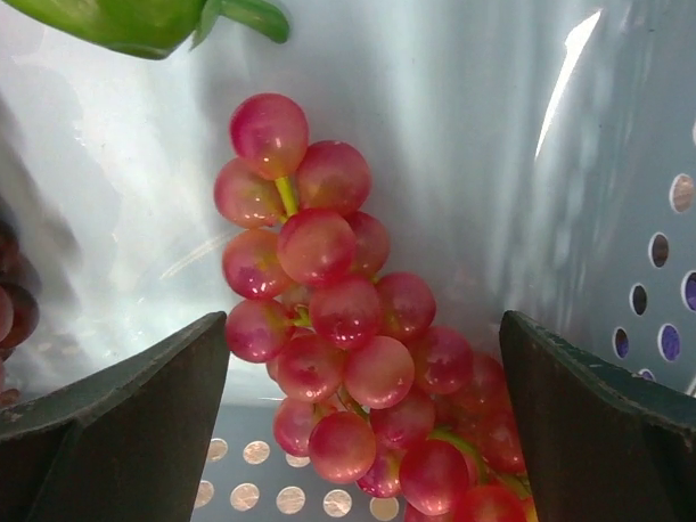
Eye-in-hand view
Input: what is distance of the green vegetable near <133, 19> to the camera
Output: 88 mm.
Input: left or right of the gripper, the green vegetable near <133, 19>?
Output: Left.
